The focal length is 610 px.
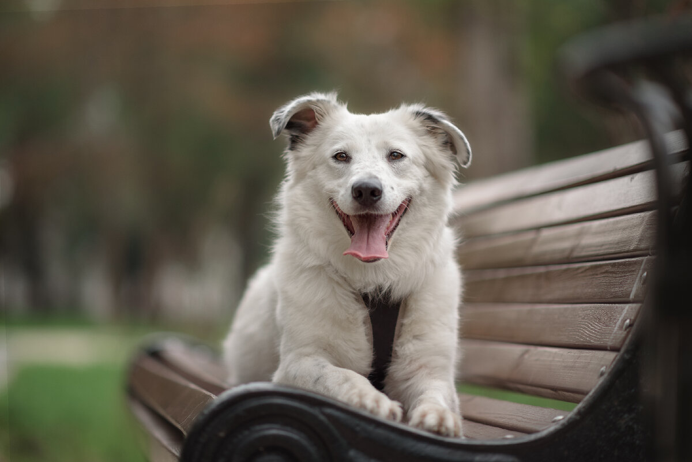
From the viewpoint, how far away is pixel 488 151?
9.20 m

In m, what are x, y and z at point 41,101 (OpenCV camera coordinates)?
(-8.29, -3.51, 16.56)

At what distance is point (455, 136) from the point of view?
3168mm

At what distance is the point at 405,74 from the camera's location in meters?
14.8

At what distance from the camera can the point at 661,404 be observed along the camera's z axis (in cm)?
153

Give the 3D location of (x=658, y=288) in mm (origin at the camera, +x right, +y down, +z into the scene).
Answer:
(787, 145, 1534)

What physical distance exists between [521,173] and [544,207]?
0.84 meters

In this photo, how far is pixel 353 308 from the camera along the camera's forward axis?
9.53ft

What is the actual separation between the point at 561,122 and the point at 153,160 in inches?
452

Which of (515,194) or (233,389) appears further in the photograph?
(515,194)

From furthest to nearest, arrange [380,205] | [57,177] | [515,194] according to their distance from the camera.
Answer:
[57,177] → [515,194] → [380,205]

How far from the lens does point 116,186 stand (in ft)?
57.0

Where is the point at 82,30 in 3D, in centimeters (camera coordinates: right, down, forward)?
(-666, -506, 1536)

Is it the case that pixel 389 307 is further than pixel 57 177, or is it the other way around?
pixel 57 177

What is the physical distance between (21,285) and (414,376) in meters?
25.7

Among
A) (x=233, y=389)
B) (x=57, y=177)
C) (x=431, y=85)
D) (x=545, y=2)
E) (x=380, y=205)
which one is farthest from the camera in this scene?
(x=57, y=177)

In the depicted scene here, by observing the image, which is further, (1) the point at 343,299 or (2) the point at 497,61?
(2) the point at 497,61

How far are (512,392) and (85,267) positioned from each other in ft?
81.2

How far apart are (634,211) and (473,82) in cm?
717

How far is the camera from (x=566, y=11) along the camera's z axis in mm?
8852

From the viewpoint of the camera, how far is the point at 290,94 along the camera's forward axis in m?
16.1

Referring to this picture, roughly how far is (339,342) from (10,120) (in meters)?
16.4

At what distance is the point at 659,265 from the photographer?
157cm
